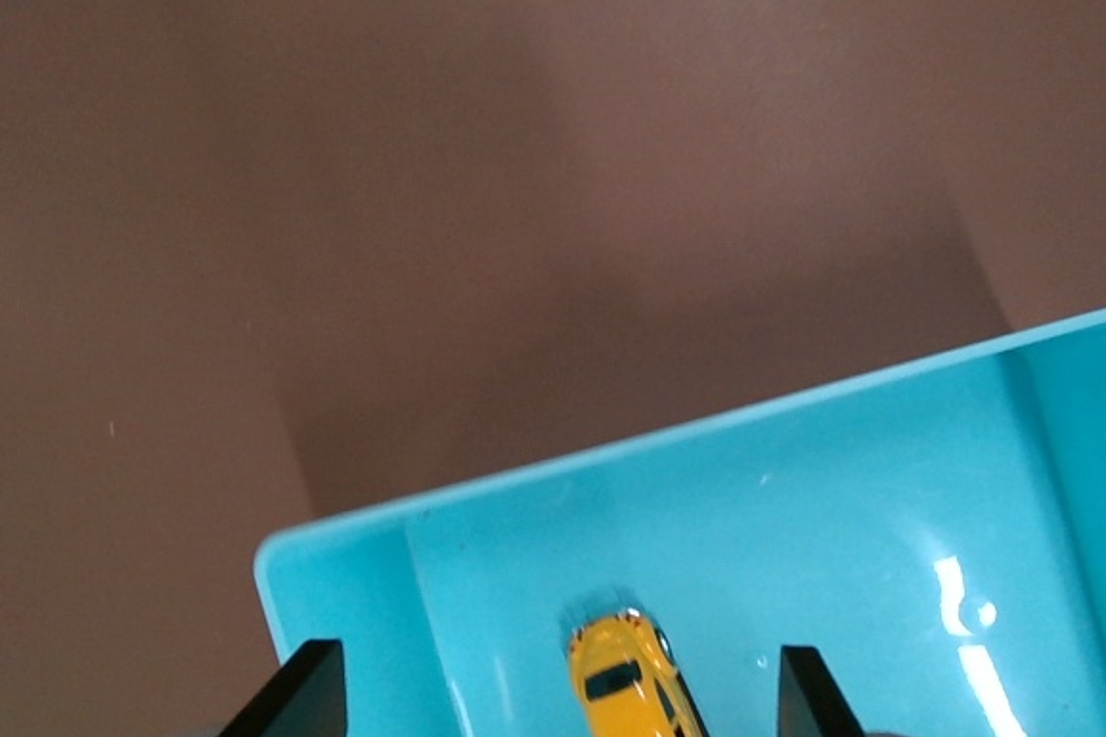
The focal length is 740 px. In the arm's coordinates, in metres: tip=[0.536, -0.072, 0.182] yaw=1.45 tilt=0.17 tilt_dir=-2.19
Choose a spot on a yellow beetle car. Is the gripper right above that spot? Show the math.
Yellow beetle car: at (655, 728)
Going straight down, the gripper lands at: (649, 505)
Error right in the image ≈ 0.004 m
Error up in the image ≈ -0.090 m
Image right, in the arm's axes = (cos(yaw), sin(yaw)) = (cos(1.45), sin(1.45)) = (0.121, 0.993)
Image up, in the arm's axes = (-sin(yaw), cos(yaw)) = (-0.993, 0.121)
Move = error right × image right + error up × image up = 0.004 × (0.121, 0.993) + (-0.090) × (-0.993, 0.121) = (0.090, -0.007) m
Target = tip + move = (0.536, -0.072) + (0.090, -0.007) = (0.626, -0.079) m
Distance to move = √(0.090² + (-0.007)²) = 0.090 m
Lined up (within 0.02 m)? 0.090 ≥ 0.02, so no
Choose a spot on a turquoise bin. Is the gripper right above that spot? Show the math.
Turquoise bin: at (863, 504)
Going straight down, the gripper lands at: (649, 505)
Error right in the image ≈ 0.097 m
Error up in the image ≈ 0.001 m
Image right, in the arm's axes = (cos(yaw), sin(yaw)) = (cos(1.45), sin(1.45)) = (0.121, 0.993)
Image up, in the arm's axes = (-sin(yaw), cos(yaw)) = (-0.993, 0.121)
Move = error right × image right + error up × image up = 0.097 × (0.121, 0.993) + 0.001 × (-0.993, 0.121) = (0.011, 0.096) m
Target = tip + move = (0.536, -0.072) + (0.011, 0.096) = (0.547, 0.024) m
Distance to move = √(0.011² + 0.096²) = 0.097 m
Lined up (within 0.02 m)? 0.097 ≥ 0.02, so no
